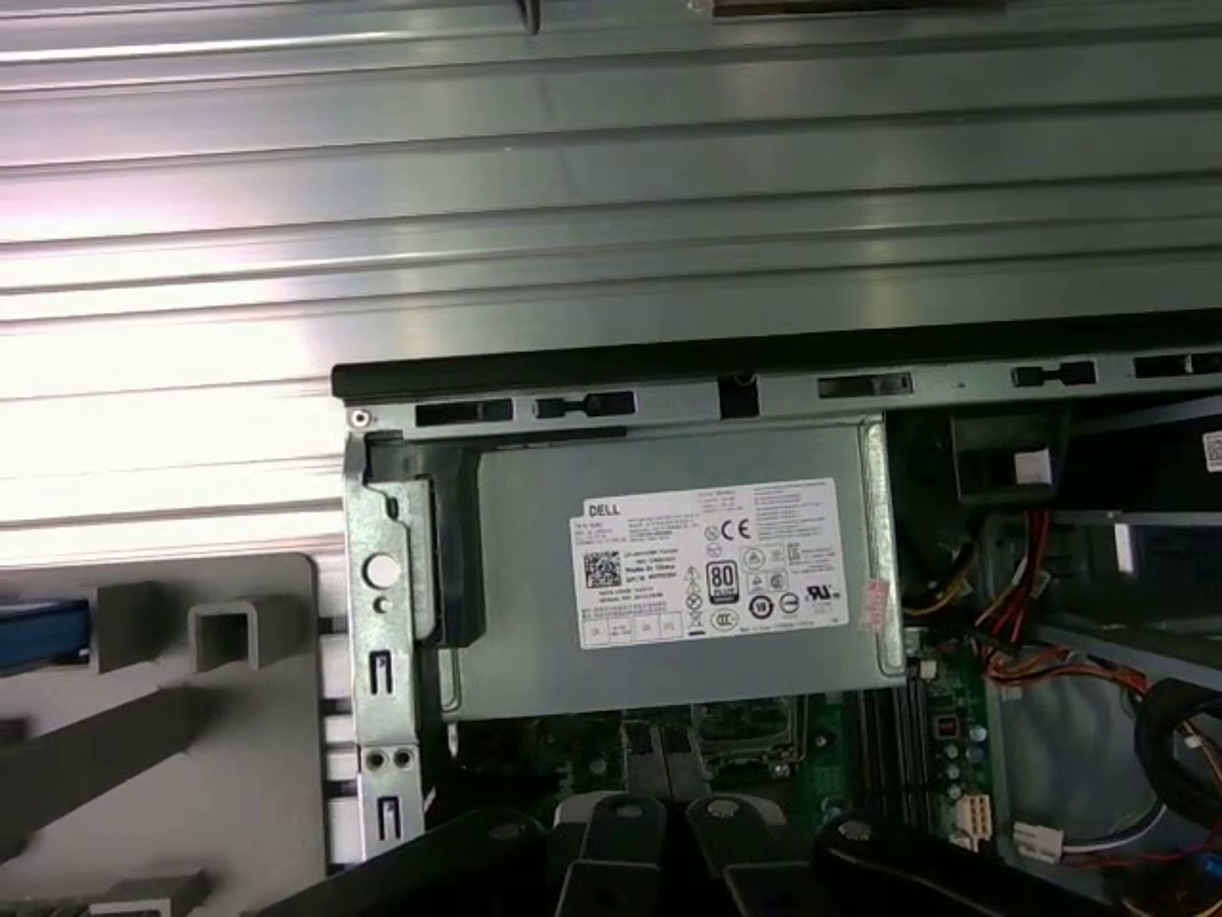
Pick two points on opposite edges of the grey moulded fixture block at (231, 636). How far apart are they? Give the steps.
Physical span ~ 5.1 cm
Endpoints: (189, 641), (303, 628)
Span in pixels = sqrt((303 - 189)**2 + (641 - 628)**2) = 115 px
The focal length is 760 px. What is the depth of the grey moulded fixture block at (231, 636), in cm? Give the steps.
Distance from the camera = focal length * physical span / span in pixels = 760 * 5.1 / 115 = 33.7 cm
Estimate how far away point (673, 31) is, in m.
0.391
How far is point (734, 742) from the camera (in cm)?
34.7
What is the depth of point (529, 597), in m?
0.215
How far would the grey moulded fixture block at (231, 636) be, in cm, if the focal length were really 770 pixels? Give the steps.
Distance from the camera = focal length * physical span / span in pixels = 770 * 5.1 / 115 = 34.1 cm
